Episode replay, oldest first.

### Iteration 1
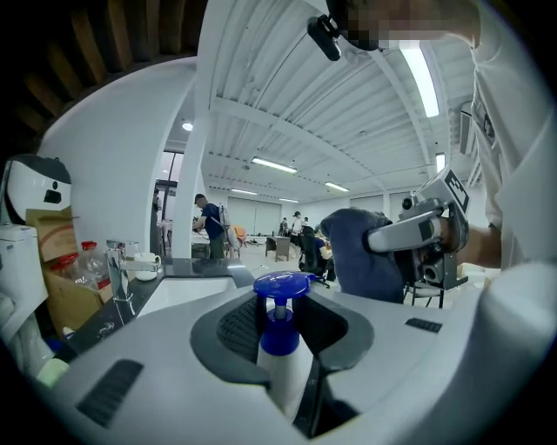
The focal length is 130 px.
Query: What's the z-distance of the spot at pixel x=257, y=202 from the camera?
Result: 4.63 m
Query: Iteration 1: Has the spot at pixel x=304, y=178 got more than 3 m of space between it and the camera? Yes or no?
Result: Yes

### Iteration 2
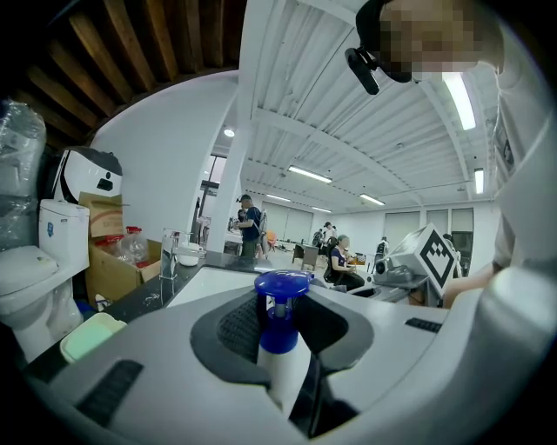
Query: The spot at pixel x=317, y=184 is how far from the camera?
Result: 4.01 m

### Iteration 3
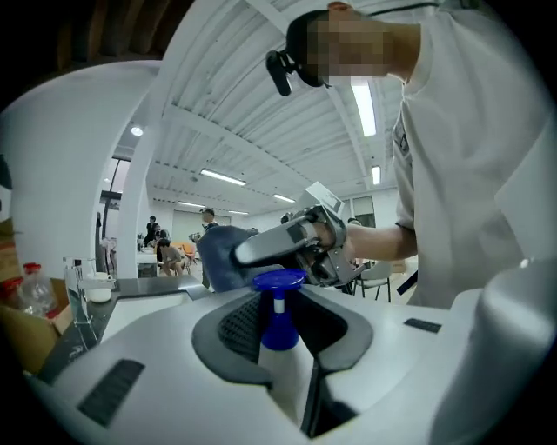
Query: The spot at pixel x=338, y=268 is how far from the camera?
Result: 0.16 m
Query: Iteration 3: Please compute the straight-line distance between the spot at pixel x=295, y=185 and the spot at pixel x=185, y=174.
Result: 3.24 m

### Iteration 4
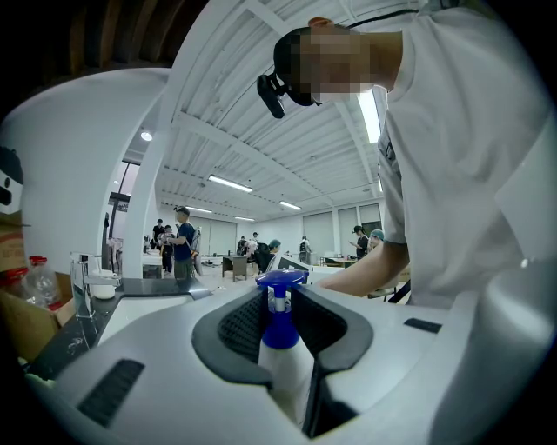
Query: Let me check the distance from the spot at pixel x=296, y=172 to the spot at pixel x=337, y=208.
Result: 2.24 m
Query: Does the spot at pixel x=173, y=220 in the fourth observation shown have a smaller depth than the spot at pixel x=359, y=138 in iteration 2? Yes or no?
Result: No
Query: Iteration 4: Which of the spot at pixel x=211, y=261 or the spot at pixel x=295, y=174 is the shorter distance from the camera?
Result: The spot at pixel x=295, y=174

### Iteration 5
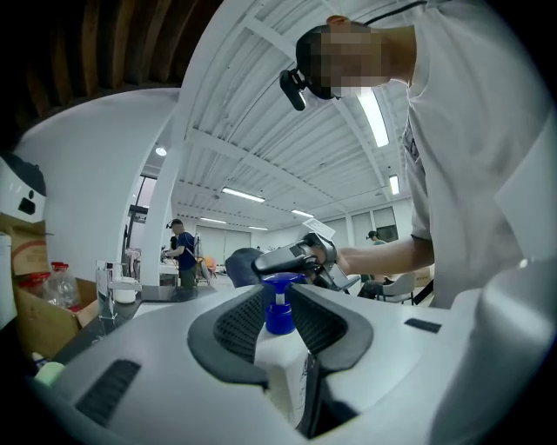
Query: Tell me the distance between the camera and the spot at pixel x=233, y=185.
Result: 3.26 m
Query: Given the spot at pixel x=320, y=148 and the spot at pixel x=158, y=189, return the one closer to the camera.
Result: The spot at pixel x=158, y=189
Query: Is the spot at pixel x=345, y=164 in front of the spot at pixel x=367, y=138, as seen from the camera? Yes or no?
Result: No
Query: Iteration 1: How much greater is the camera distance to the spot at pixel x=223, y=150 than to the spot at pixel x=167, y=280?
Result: 2.44 m
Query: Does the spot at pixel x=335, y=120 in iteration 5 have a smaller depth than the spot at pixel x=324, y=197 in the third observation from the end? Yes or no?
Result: No
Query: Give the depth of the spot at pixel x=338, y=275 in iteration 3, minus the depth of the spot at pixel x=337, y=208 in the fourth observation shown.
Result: -4.27 m
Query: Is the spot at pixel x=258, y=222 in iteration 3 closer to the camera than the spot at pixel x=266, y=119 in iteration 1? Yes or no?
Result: No
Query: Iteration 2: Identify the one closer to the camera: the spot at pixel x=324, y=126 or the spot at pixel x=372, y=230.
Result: The spot at pixel x=324, y=126
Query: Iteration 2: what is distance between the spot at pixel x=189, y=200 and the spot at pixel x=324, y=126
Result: 2.23 m
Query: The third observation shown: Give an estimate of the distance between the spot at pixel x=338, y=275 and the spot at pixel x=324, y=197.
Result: 0.13 m
